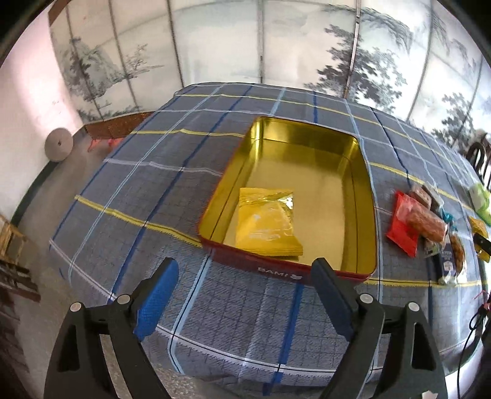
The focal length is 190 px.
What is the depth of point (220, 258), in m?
0.185
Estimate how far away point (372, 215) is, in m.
0.172
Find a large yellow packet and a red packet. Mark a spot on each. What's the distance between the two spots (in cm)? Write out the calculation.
Large yellow packet: at (264, 225), depth ≈ 20.5 cm
Red packet: at (404, 236), depth ≈ 19.2 cm
Offset in the image plane ≈ 20.3 cm
Depth offset = 20.5 - 19.2 = 1.3 cm
Straight-line distance = sqrt(offset in the image plane^2 + depth offset^2) = sqrt(20.3^2 + 1.3^2) = 20.3 cm
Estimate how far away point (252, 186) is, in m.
0.267
